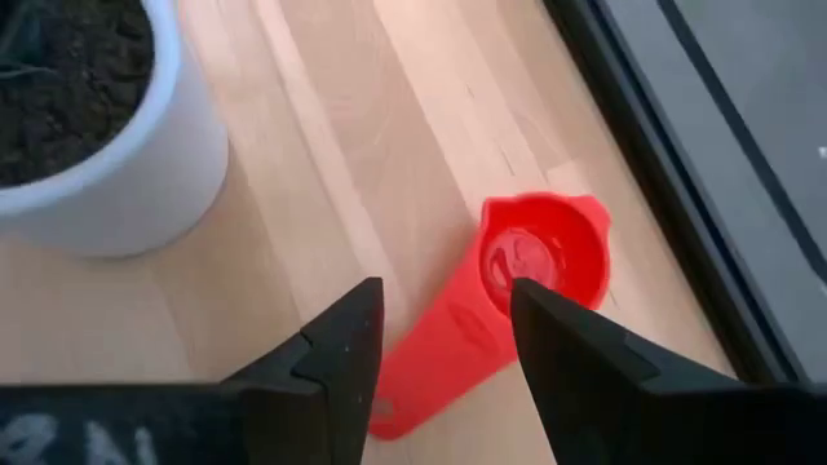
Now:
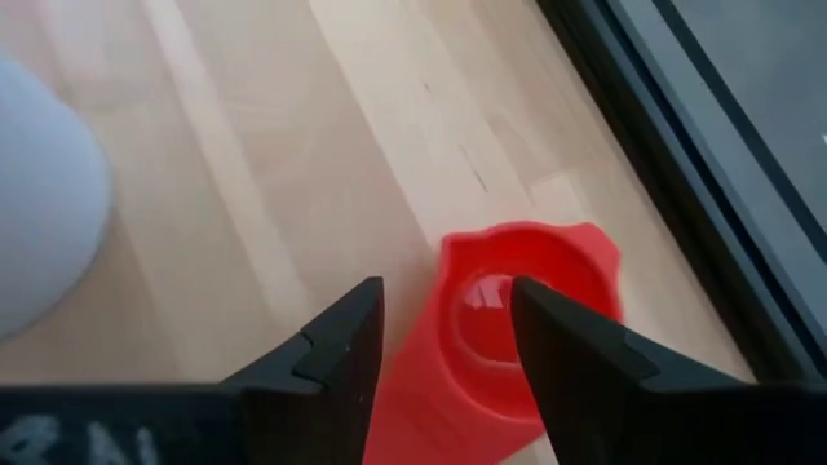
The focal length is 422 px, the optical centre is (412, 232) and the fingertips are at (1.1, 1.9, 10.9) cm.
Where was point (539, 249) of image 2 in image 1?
[553, 213]
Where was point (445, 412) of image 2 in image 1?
[485, 324]
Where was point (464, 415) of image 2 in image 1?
[499, 326]
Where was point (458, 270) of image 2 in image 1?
[494, 224]
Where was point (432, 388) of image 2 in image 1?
[476, 306]
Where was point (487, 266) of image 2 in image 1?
[516, 223]
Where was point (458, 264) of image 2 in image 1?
[494, 220]
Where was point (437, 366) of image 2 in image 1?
[481, 291]
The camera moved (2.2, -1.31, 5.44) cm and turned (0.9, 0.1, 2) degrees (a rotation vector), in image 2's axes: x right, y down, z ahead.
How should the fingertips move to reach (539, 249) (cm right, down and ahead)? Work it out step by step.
Match in image 1: (553, 213)
Lens distortion: small
With the camera's turn undone = (553, 213) rotated by (-0.9, -0.1, -2) degrees = (551, 215)
Shift in y = 215 - 249 = -34 px
Pixels from centre = 215 - 232 = -17 px
Depth = (focal length · move down - pixels from centre · move ahead) / shift = (422 · (-1.31) - (-17) · 5.44) / (-34) = (-552.82 - (-92.48)) / (-34) = -460.34 / (-34) = 13.5 cm
Right of the camera = (x - centre x) · depth / focal length = (539 - 412) · 13.5 / 422 = 4.1 cm
Down from the camera = (y - centre y) · depth / focal length = (249 - 232) · 13.5 / 422 = 0.5 cm
Offset = (right, down, depth) - fingertips = (4.1, 0.5, 13.5) - (1.1, 1.9, 10.9) = (3.0, -1.4, 2.6) cm
Is that point where the fingertips would close? no
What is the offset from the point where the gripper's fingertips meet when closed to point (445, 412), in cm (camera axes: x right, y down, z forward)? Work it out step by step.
Match in image 1: (485, 324)
Lens distortion: small
With the camera's turn undone = (485, 324) rotated by (-0.9, -0.1, -2) degrees = (488, 328)
Shift in y = 328 - 412 = -84 px
Pixels from centre = 328 - 232 = 96 px
Depth = (focal length · move down - pixels from centre · move ahead) / shift = (422 · (-1.31) - 96 · 5.44) / (-84) = (-552.82 - 522.24) / (-84) = -1075.06 / (-84) = 12.8 cm
Right of the camera = (x - centre x) · depth / focal length = (445 - 412) · 12.8 / 422 = 1.0 cm
Down from the camera = (y - centre y) · depth / focal length = (412 - 232) · 12.8 / 422 = 5.5 cm
Offset = (right, down, depth) - fingertips = (1.0, 5.5, 12.8) - (1.1, 1.9, 10.9) = (-0.1, 3.6, 1.9) cm
Is that point where the fingertips would close? no
